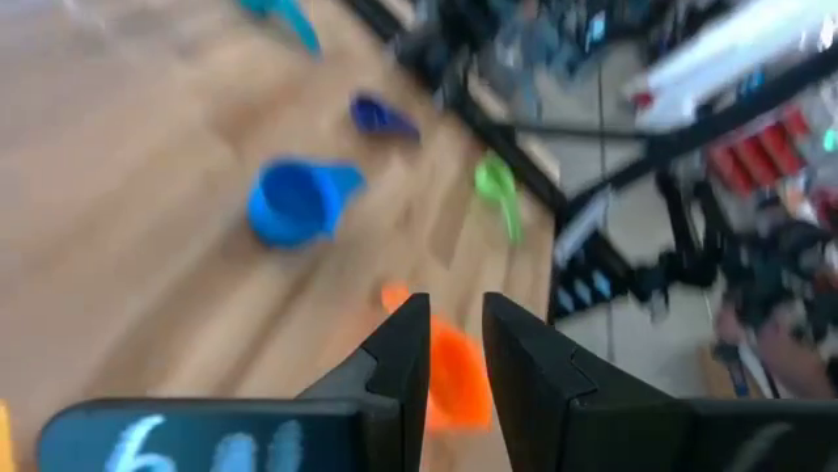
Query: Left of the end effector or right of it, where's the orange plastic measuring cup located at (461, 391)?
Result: right
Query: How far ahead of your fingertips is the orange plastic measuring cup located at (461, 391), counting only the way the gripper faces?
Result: 242 mm
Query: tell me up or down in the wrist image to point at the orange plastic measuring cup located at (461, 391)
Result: down
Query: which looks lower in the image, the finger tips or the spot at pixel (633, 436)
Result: the spot at pixel (633, 436)
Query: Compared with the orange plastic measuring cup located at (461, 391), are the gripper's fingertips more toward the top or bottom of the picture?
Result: top
